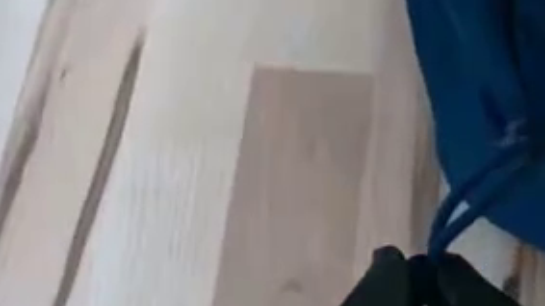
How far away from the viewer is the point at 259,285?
0.674 feet

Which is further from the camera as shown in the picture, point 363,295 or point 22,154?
point 22,154

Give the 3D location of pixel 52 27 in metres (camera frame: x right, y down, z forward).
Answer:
(-0.083, -0.048, 0.259)

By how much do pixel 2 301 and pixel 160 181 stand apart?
0.066 meters

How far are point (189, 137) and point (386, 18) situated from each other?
0.271 feet

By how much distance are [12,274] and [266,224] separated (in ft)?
0.295

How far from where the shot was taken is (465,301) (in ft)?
0.266

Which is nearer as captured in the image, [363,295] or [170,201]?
[363,295]

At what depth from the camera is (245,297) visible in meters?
0.205

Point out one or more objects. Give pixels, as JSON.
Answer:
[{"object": "thin zipper cord", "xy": [472, 206]}]

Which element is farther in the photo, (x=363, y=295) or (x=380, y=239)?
(x=380, y=239)

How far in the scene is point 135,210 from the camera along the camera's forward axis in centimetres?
22.5

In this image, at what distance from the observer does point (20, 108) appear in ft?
0.819

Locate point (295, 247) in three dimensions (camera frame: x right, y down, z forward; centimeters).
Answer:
(0.8, 3.1, 20.6)

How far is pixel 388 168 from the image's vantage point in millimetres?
207

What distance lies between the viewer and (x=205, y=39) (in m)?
0.242

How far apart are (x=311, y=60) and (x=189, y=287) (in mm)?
89

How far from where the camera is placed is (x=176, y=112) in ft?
0.769
